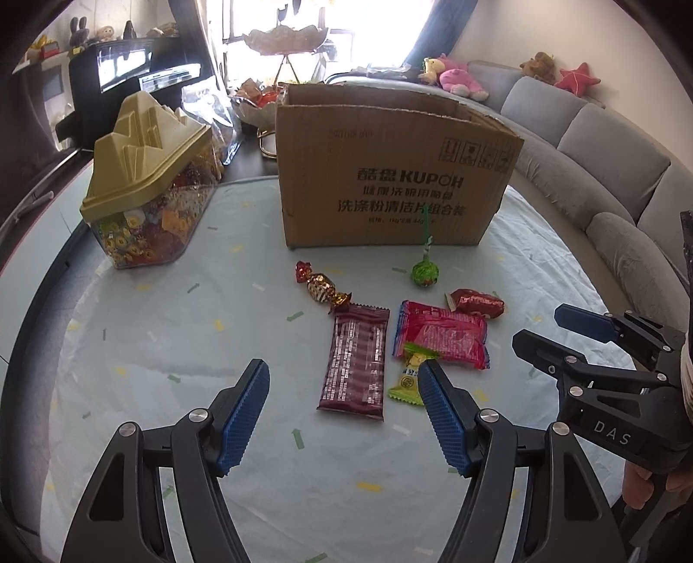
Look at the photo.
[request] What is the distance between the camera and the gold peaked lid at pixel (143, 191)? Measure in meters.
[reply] around 0.182 m
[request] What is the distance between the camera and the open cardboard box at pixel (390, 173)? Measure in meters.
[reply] around 0.213 m
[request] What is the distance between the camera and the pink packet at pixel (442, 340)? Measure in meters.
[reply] around 0.198 m
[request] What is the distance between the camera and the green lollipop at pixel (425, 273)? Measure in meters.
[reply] around 0.238 m
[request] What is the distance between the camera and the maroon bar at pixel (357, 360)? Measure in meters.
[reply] around 0.192 m
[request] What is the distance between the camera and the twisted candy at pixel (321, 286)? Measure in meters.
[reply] around 0.222 m
